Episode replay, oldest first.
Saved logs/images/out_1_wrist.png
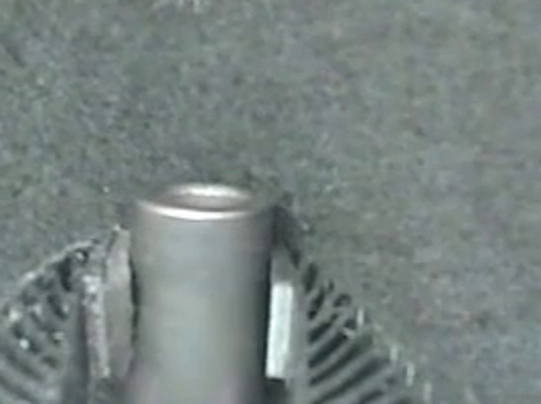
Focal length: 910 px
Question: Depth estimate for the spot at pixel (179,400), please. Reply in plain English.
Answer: I'd say 13.1 centimeters.

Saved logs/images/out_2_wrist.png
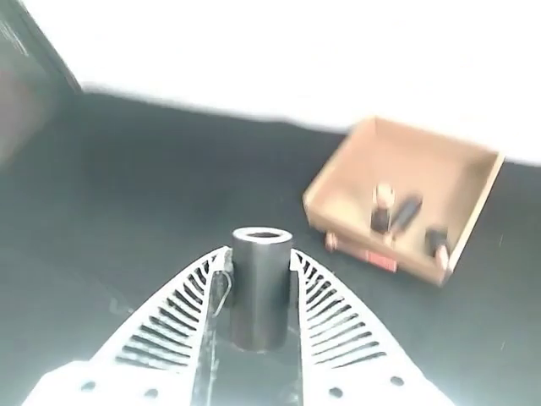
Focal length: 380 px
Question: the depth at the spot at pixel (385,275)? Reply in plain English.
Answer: Roughly 39.9 centimeters from the viewpoint.

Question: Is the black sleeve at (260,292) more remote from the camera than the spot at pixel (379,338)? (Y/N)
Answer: Y.

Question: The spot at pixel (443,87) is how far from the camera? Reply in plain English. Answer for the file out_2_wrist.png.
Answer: The depth is 45.5 centimeters.

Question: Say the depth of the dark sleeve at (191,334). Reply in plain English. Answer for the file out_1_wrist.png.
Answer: I'd say 12.9 centimeters.

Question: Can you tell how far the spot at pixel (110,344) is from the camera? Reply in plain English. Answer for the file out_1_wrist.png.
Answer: I'd estimate 12.6 centimeters.

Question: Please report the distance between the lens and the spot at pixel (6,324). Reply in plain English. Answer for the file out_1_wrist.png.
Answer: Roughly 11.2 centimeters.

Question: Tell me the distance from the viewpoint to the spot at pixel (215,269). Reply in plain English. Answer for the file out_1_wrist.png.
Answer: About 12.8 centimeters.

